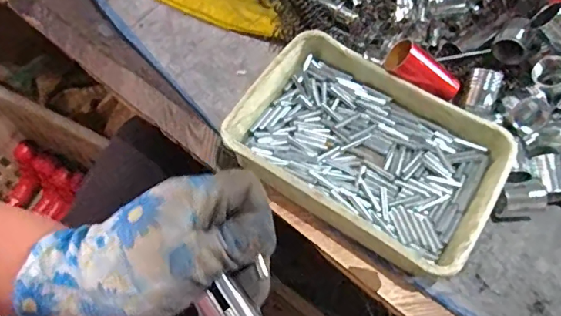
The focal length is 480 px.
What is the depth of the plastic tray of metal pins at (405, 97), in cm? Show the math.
Endpoints: (245, 90), (488, 220)
Actual size ≈ 22.2 cm
Size in the image = √((488 - 245)² + (220 - 90)²) = 276 px
Depth = focal length × actual size / size in the image = 480 × 22.2 / 276 = 38.6 cm
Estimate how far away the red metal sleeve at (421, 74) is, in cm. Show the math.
Endpoints: (390, 50), (457, 93)
Actual size ≈ 6.8 cm
Size in the image = √((457 - 390)² + (93 - 50)²) = 80 px
Depth = focal length × actual size / size in the image = 480 × 6.8 / 80 = 40.8 cm
